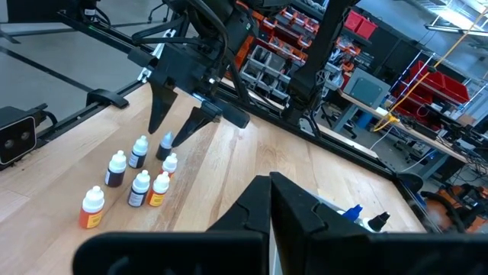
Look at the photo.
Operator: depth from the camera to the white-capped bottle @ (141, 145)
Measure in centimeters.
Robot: Approximately 31.8 centimeters
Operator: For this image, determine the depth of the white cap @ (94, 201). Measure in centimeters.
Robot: Approximately 22.8 centimeters
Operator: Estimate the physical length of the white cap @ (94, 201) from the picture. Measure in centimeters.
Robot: Approximately 2.4 centimeters
